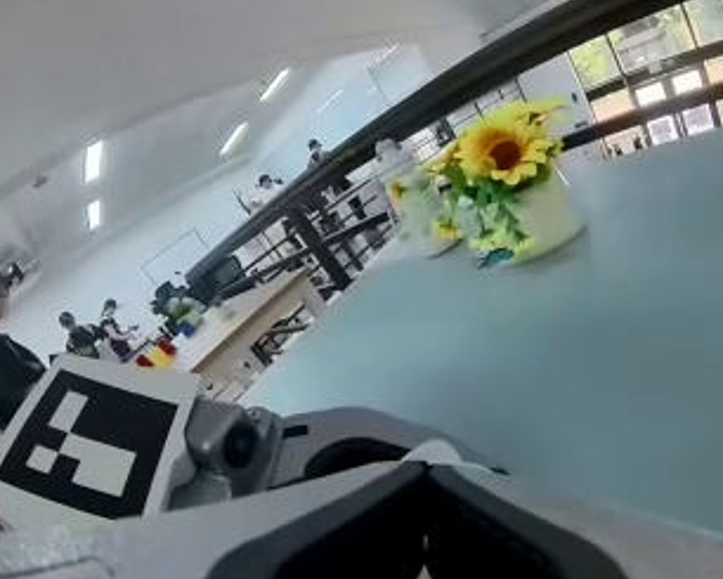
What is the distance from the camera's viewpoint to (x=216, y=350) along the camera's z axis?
102.2 centimetres

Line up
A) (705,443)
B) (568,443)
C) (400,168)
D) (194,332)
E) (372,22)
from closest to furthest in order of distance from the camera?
(705,443), (568,443), (400,168), (194,332), (372,22)

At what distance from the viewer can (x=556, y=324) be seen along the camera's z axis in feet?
0.852

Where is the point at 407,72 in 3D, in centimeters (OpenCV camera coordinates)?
(60.7, -336.1, 501.3)

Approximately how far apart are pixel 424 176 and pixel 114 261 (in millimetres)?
6403

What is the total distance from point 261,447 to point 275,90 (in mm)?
6502

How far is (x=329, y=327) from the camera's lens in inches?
22.79

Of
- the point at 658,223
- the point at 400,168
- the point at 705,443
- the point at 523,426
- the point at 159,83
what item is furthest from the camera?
the point at 159,83

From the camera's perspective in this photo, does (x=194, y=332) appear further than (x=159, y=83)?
No

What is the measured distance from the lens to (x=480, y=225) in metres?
0.331

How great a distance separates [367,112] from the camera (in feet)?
18.017

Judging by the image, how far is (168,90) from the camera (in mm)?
2920

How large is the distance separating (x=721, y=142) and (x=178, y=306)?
208.2cm

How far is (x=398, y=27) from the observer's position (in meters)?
4.352

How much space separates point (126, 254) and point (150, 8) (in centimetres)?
383.0

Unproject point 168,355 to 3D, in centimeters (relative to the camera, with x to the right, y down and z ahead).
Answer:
(-79.0, 26.3, 141.1)

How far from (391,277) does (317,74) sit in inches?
231.62

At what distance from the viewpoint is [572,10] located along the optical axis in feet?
1.410

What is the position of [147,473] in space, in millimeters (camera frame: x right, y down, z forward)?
(-79, 64, 115)

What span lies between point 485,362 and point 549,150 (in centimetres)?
21.4

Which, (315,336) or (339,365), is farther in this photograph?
(315,336)

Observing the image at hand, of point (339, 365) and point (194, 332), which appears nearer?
point (339, 365)

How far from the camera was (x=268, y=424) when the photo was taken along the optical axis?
161mm
